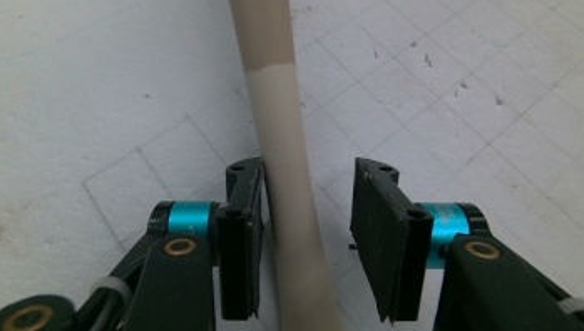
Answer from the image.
From the camera's viewpoint, the closer of pixel (30,111) and the handle at (278,122) is the handle at (278,122).
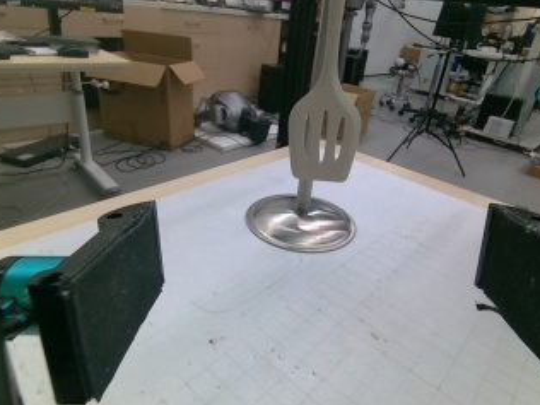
From the camera's viewpoint, the closer of pixel (364,115) and pixel (390,125) is pixel (364,115).
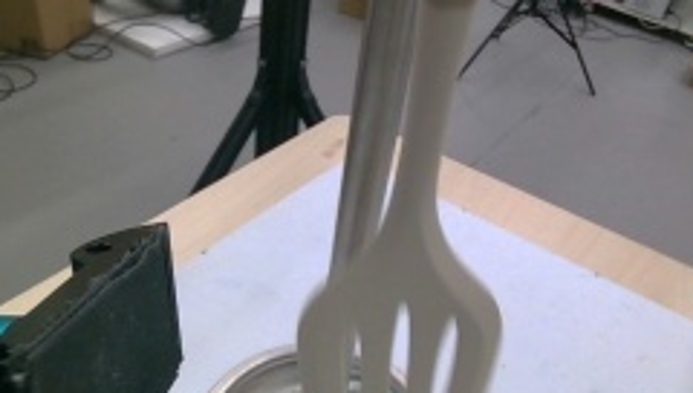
From the camera's viewpoint, the closer of pixel (272,351) and pixel (552,232) is pixel (272,351).
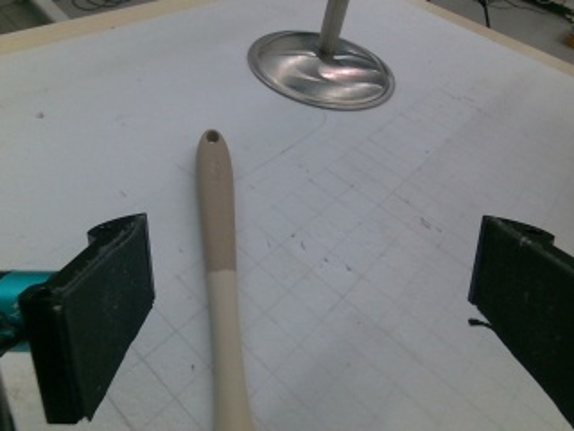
From the camera's viewpoint, the closer of the handle at (219,270) and pixel (15,302) is pixel (15,302).
